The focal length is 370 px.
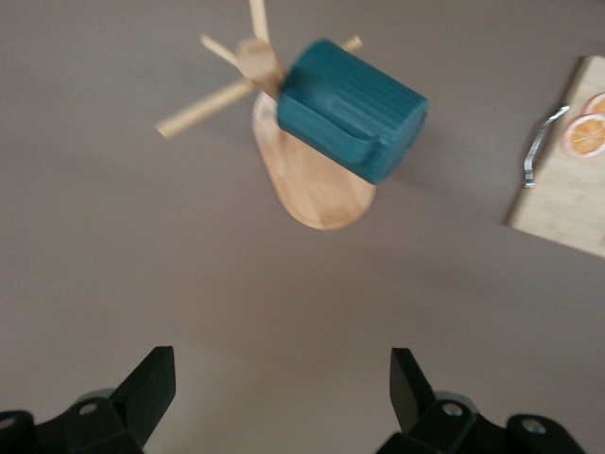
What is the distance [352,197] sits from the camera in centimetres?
52.1

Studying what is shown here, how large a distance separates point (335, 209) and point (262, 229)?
113mm

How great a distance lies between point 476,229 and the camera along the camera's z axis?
0.537m

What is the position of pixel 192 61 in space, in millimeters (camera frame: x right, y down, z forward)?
(-154, -230, 495)

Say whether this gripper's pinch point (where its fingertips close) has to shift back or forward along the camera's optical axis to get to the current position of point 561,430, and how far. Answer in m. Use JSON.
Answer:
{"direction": "back", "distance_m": 0.069}

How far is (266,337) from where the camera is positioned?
59.2 centimetres

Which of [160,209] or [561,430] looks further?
[160,209]

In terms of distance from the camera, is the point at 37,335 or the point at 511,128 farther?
the point at 37,335

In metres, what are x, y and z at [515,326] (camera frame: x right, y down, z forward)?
(0.331, 0.151, 0.573)

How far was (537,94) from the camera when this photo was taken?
49.0 centimetres

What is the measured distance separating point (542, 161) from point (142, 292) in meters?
0.622

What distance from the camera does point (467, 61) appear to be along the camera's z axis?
483 mm

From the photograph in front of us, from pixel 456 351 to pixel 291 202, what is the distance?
35.7 cm

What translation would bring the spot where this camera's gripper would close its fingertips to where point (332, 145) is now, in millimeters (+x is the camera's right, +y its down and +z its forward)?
(29, -122, 92)

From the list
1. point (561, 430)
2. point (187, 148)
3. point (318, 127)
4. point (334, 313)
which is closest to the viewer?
point (561, 430)

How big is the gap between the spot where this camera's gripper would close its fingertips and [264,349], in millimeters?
457

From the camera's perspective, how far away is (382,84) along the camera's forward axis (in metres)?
0.251

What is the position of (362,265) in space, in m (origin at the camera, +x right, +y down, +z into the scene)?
(0.086, 0.052, 0.557)

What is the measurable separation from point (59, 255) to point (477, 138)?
652mm

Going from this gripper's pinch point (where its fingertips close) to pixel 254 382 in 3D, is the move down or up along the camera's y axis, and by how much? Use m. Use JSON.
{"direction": "down", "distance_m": 0.193}

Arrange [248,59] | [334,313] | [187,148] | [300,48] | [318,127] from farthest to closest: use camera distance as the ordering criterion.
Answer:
1. [334,313]
2. [187,148]
3. [300,48]
4. [318,127]
5. [248,59]

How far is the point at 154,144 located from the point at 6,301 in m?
0.369

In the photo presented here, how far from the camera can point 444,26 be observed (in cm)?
47.4

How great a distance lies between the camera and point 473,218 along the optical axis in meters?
0.534

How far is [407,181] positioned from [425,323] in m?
0.227

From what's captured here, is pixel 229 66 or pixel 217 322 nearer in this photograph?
pixel 229 66

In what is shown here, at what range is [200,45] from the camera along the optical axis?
49.0 centimetres
